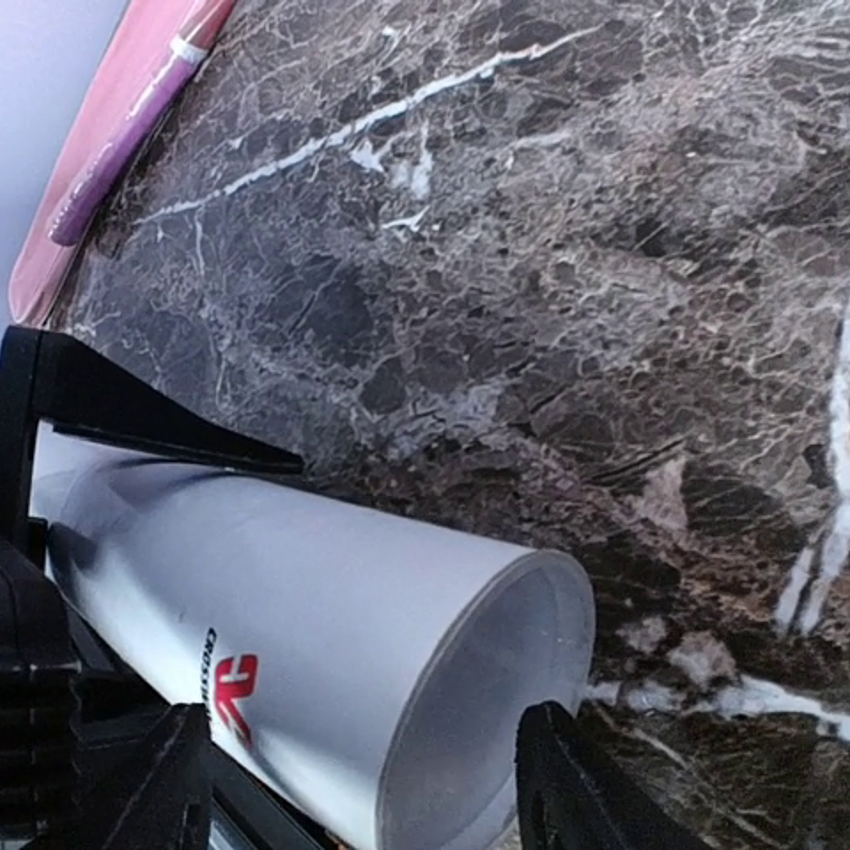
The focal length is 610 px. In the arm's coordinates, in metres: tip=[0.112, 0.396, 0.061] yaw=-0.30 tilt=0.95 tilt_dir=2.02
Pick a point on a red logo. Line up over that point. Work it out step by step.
Red logo: at (234, 686)
Spot straight below the gripper: (364, 734)
Gap right in the picture ≈ -0.021 m
Gap up in the picture ≈ 0.007 m
Picture right, in the arm's axes = (cos(yaw), sin(yaw)) = (cos(-0.30), sin(-0.30)) = (0.955, -0.296)
Picture up, in the arm's axes = (-sin(yaw), cos(yaw)) = (0.296, 0.955)
Move = gap right × picture right + gap up × picture up = -0.021 × (0.955, -0.296) + 0.007 × (0.296, 0.955) = (-0.018, 0.013) m
Goal = tip + move = (0.112, 0.396) + (-0.018, 0.013) = (0.094, 0.409) m
Length of the move = √((-0.018)² + 0.013²) = 0.022 m
Lined up to begin with (within 0.02 m)? 0.022 ≥ 0.02, so no
